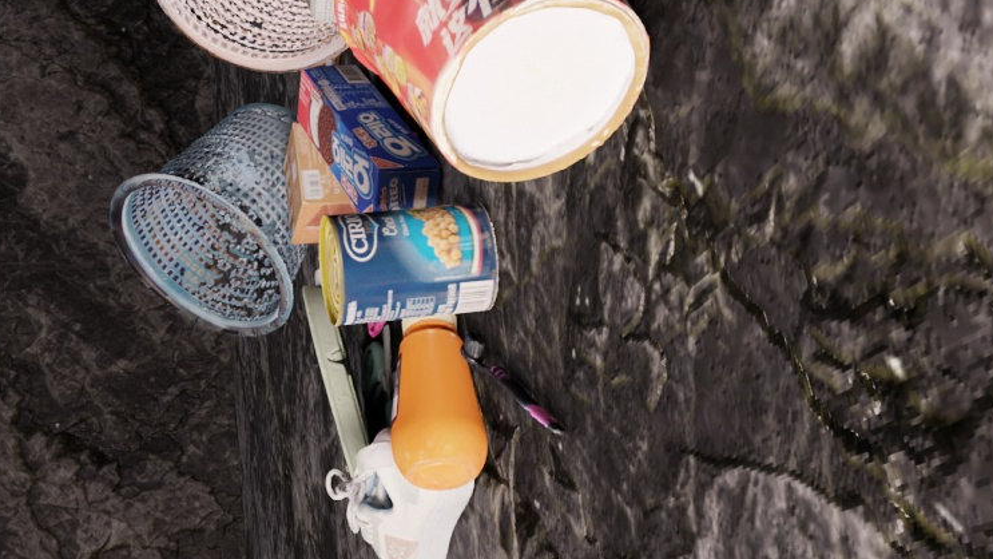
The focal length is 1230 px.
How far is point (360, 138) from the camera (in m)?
1.006
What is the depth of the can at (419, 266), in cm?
83.2
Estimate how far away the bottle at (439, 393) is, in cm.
88.3
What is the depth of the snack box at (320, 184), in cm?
123.5
